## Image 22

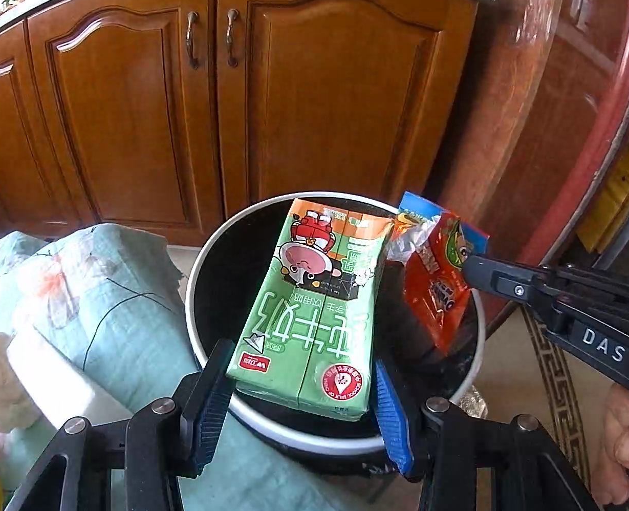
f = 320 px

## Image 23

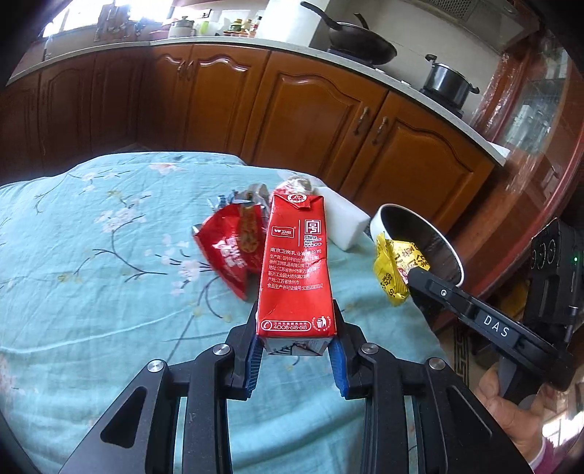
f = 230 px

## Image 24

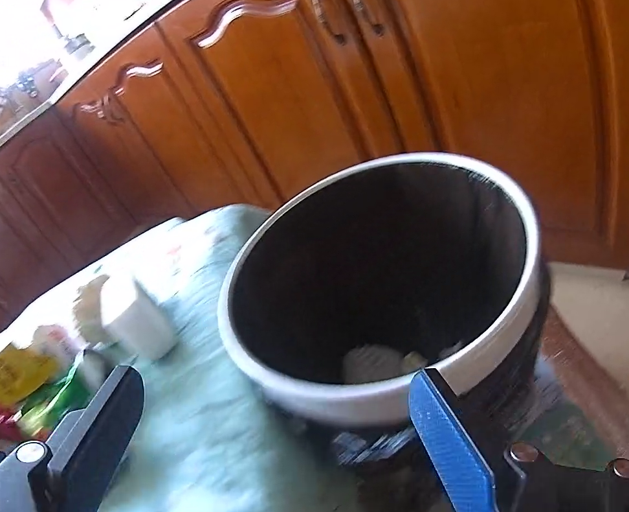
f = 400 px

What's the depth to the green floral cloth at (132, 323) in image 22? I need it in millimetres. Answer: Approximately 198 millimetres
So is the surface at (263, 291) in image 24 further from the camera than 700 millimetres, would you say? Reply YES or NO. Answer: NO
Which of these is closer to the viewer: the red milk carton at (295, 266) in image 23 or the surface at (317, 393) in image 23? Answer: The red milk carton at (295, 266) in image 23
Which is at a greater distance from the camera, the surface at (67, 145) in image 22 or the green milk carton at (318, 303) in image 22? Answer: The surface at (67, 145) in image 22
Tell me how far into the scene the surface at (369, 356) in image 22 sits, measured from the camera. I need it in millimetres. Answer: Approximately 105 millimetres
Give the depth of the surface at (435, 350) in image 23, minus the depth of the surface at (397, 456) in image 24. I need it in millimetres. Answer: 78 millimetres
